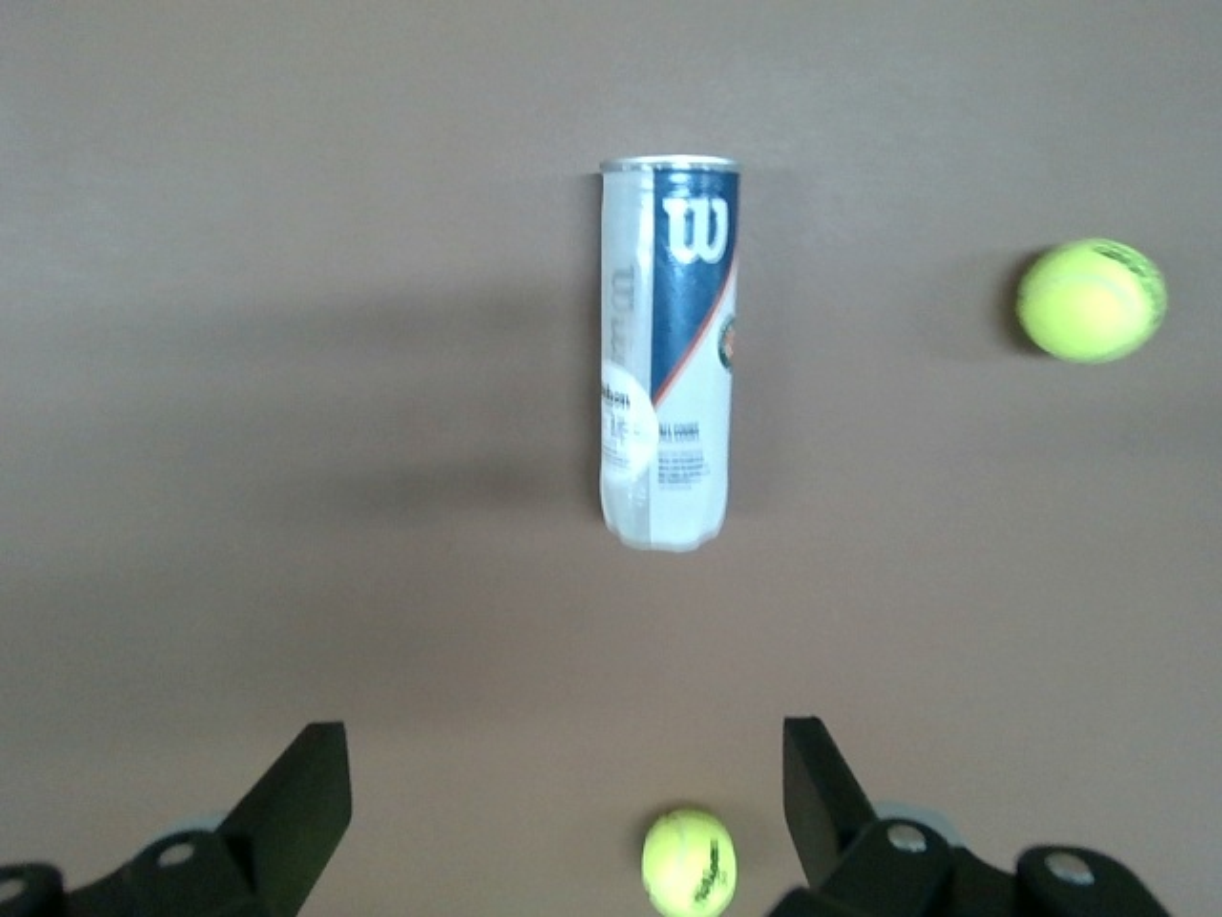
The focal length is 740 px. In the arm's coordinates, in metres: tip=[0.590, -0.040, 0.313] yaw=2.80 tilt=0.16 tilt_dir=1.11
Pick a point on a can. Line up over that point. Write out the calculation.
Can: pixel (669, 205)
Going straight down, the gripper lands at: (600, 439)
Error right in the image ≈ 0.035 m
Error up in the image ≈ 0.124 m
Image right, in the arm's axes = (cos(yaw), sin(yaw)) = (cos(2.80), sin(2.80)) = (-0.942, 0.335)
Image up, in the arm's axes = (-sin(yaw), cos(yaw)) = (-0.335, -0.942)
Move = error right × image right + error up × image up = 0.035 × (-0.942, 0.335) + 0.124 × (-0.335, -0.942) = (-0.075, -0.105) m
Goal = tip + move = (0.590, -0.040) + (-0.075, -0.105) = (0.515, -0.145) m
Length of the move = √((-0.075)² + (-0.105)²) = 0.129 m
Lined up already (within 0.02 m)? 0.129 ≥ 0.02, so no
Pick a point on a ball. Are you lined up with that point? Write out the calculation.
Ball: pixel (1093, 297)
Going straight down, the gripper lands at: (600, 439)
Error right in the image ≈ 0.262 m
Error up in the image ≈ 0.078 m
Image right, in the arm's axes = (cos(yaw), sin(yaw)) = (cos(2.80), sin(2.80)) = (-0.942, 0.335)
Image up, in the arm's axes = (-sin(yaw), cos(yaw)) = (-0.335, -0.942)
Move = error right × image right + error up × image up = 0.262 × (-0.942, 0.335) + 0.078 × (-0.335, -0.942) = (-0.273, 0.014) m
Goal = tip + move = (0.590, -0.040) + (-0.273, 0.014) = (0.317, -0.026) m
Length of the move = √((-0.273)² + 0.014²) = 0.273 m
Lined up (within 0.02 m)? 0.273 ≥ 0.02, so no
